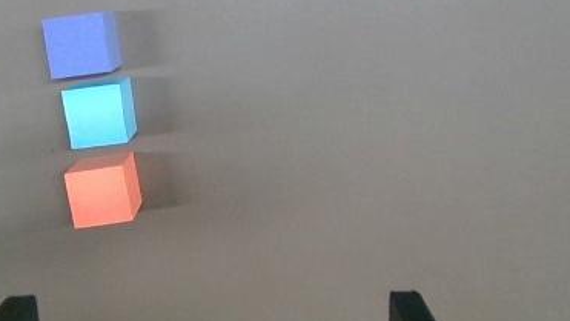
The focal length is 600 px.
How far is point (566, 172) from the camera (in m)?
0.680
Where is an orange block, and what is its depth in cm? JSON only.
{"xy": [102, 183], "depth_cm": 61.2}
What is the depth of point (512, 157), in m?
0.677
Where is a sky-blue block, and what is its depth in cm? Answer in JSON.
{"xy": [99, 108], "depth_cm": 60.5}
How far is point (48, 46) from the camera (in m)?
0.587
